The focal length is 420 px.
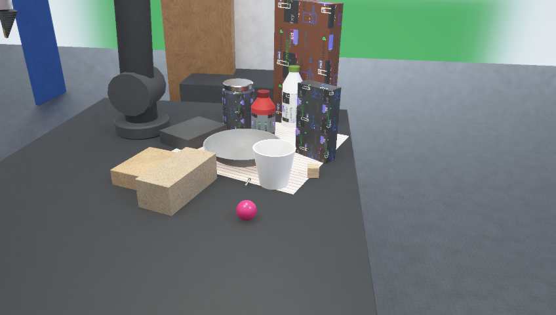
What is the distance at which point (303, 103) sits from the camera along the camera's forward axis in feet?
3.091

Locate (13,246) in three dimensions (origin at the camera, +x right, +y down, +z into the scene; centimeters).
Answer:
(-41.8, 14.0, 66.3)

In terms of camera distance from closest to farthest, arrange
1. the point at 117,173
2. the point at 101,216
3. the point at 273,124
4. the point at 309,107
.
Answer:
the point at 101,216, the point at 117,173, the point at 309,107, the point at 273,124

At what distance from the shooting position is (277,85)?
1.227 meters

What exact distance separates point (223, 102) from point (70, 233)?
525mm

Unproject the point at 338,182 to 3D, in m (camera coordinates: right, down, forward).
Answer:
(0.127, 0.051, 0.878)

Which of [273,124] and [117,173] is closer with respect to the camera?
[117,173]

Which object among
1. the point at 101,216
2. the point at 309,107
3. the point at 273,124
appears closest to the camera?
the point at 101,216

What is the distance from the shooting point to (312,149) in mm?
967

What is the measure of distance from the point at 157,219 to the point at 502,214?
5.964ft

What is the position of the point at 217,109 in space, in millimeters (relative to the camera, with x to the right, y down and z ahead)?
(-186, -146, 1288)

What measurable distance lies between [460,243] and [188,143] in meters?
1.346

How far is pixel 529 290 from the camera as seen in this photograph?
5.066 feet

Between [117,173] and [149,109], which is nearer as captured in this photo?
[117,173]

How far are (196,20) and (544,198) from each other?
2035 mm

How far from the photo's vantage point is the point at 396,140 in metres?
2.840

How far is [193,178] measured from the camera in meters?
0.795

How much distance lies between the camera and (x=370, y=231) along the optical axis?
1.866 meters

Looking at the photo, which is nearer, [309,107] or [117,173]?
[117,173]

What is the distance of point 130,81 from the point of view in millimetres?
1006

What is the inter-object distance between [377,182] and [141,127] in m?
1.530

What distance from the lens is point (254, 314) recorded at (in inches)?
21.43

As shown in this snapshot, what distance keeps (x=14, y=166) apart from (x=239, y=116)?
52.4cm
